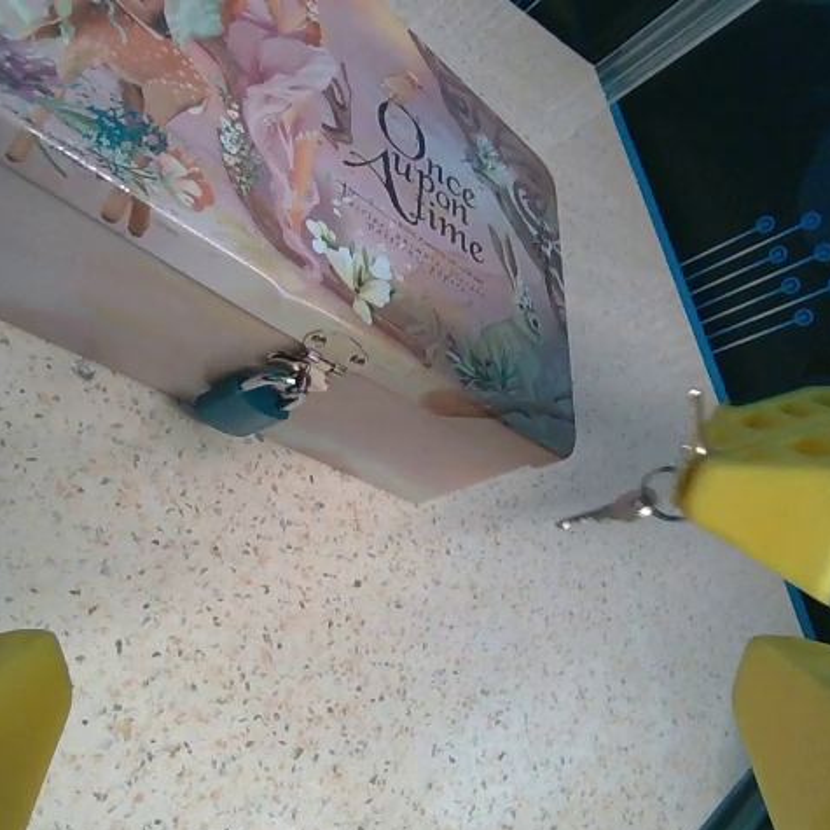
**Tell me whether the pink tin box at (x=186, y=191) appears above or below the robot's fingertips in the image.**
In the image, the pink tin box at (x=186, y=191) is above the robot's fingertips.

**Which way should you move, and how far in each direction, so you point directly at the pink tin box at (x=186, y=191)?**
Roughly 2.3 in left and 1.8 in up.

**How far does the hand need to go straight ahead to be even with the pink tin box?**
The pink tin box: 4.7 in.

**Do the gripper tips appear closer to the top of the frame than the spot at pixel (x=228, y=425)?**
No.

